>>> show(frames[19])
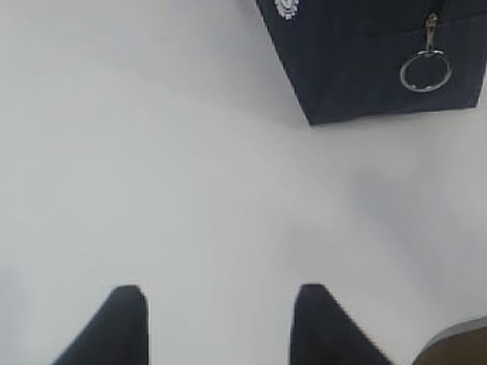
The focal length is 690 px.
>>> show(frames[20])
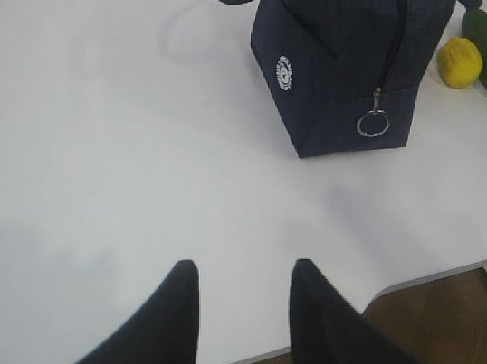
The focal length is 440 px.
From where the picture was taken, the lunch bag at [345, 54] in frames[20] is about 34.4cm away.
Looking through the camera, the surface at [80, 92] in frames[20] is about 45.7cm away.
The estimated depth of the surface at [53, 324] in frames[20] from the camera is 32.0cm.
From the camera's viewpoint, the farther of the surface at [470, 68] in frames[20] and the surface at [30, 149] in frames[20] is the surface at [470, 68] in frames[20].
